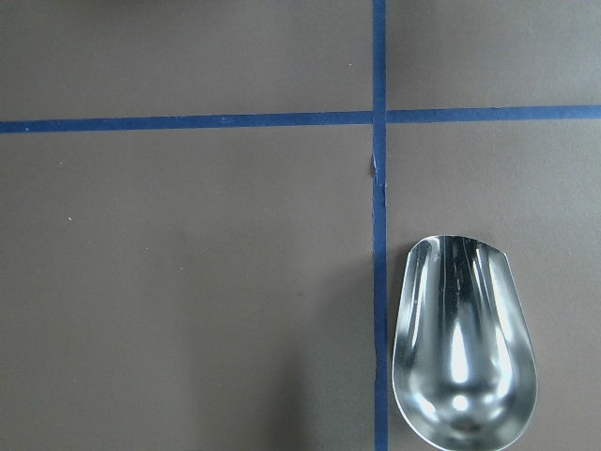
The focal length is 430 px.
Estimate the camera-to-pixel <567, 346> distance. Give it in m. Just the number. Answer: 0.329
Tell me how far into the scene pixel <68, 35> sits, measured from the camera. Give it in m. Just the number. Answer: 0.356
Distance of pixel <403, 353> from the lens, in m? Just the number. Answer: 0.323
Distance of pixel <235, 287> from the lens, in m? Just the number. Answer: 0.347
